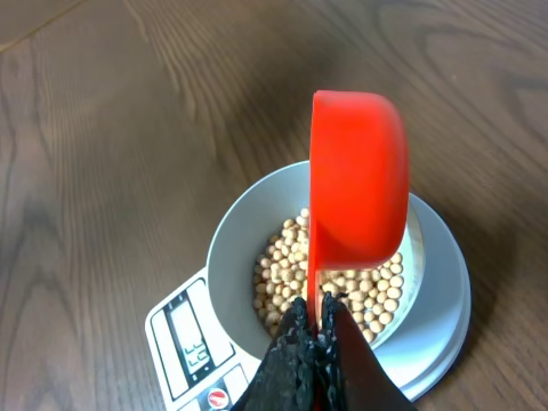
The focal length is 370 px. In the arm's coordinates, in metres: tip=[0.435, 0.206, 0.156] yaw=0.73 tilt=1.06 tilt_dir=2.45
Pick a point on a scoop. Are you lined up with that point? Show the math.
Scoop: at (359, 146)
Going straight down, the gripper lands at: (373, 410)
Error right in the image ≈ 0.019 m (measured parallel to the ground, though from here the point appears left of the landing spot)
Error up in the image ≈ 0.046 m
Image right, in the arm's axes = (cos(yaw), sin(yaw)) = (cos(0.73), sin(0.73)) = (0.745, 0.667)
Image up, in the arm's axes = (-sin(yaw), cos(yaw)) = (-0.667, 0.745)
Move = error right * image right + error up * image up = 0.019 * (0.745, 0.667) + 0.046 * (-0.667, 0.745) = (-0.017, 0.047) m
Target = tip + move = (0.435, 0.206) + (-0.017, 0.047) = (0.418, 0.253) m
Length of the move = sqrt((-0.017)^2 + 0.047^2) = 0.050 m
Lined up (within 0.02 m)? 0.050 >= 0.02, so no
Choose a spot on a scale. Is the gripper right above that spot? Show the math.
Scale: at (203, 367)
Going straight down, the gripper lands at: (373, 410)
Error right in the image ≈ -0.111 m
Error up in the image ≈ 0.026 m
Image right, in the arm's axes = (cos(yaw), sin(yaw)) = (cos(0.73), sin(0.73)) = (0.745, 0.667)
Image up, in the arm's axes = (-sin(yaw), cos(yaw)) = (-0.667, 0.745)
Move = error right * image right + error up * image up = -0.111 * (0.745, 0.667) + 0.026 * (-0.667, 0.745) = (-0.100, -0.055) m
Target = tip + move = (0.435, 0.206) + (-0.100, -0.055) = (0.335, 0.151) m
Length of the move = sqrt((-0.100)^2 + (-0.055)^2) = 0.114 m
Lined up (within 0.02 m)? 0.114 >= 0.02, so no
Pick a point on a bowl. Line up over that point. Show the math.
Bowl: at (272, 201)
Going straight down, the gripper lands at: (373, 410)
Error right in the image ≈ -0.047 m
Error up in the image ≈ 0.111 m
Image right, in the arm's axes = (cos(yaw), sin(yaw)) = (cos(0.73), sin(0.73)) = (0.745, 0.667)
Image up, in the arm's axes = (-sin(yaw), cos(yaw)) = (-0.667, 0.745)
Move = error right * image right + error up * image up = -0.047 * (0.745, 0.667) + 0.111 * (-0.667, 0.745) = (-0.109, 0.051) m
Target = tip + move = (0.435, 0.206) + (-0.109, 0.051) = (0.326, 0.257) m
Length of the move = sqrt((-0.109)^2 + 0.051^2) = 0.120 m
Lined up already (within 0.02 m)? 0.120 >= 0.02, so no
